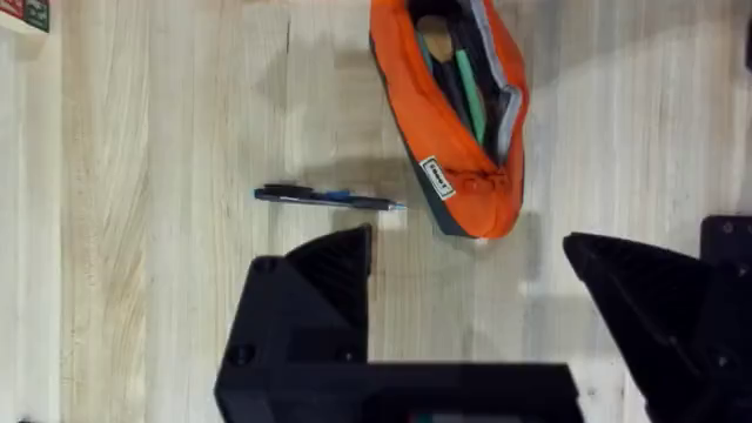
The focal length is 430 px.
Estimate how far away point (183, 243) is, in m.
0.419
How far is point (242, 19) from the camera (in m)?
0.408
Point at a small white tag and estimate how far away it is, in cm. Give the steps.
Pixel: (429, 165)
Endpoints: (426, 159), (448, 197)
Size in the image = √((448 - 426)² + (197 - 159)²) = 44 px
True size ≈ 3.6 cm
Distance = focal length × true size / size in the image = 430 × 3.6 / 44 = 35.2 cm
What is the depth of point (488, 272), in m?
0.396
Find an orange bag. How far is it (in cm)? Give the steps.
Pixel: (471, 174)
Endpoints: (400, 130), (527, 87)
Size in the image = √((527 - 400)² + (130 - 87)²) = 134 px
True size ≈ 10.4 cm
Distance = focal length × true size / size in the image = 430 × 10.4 / 134 = 33.4 cm
